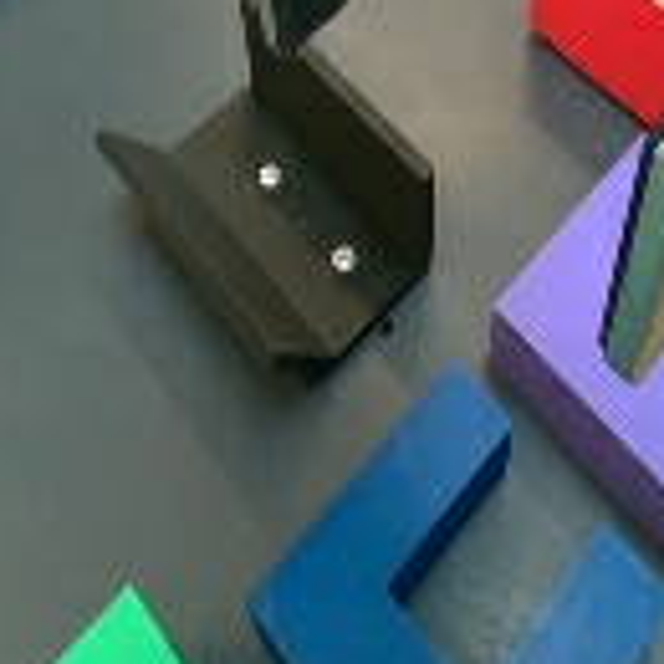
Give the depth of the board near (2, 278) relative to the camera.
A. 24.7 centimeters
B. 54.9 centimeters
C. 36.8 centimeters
C
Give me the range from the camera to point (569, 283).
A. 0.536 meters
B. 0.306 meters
B
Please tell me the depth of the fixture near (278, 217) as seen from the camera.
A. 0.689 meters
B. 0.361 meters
B
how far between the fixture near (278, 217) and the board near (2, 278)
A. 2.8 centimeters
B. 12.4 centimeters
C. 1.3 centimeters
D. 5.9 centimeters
B
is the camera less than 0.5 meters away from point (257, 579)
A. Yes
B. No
A
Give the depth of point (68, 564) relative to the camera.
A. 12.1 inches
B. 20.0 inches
A
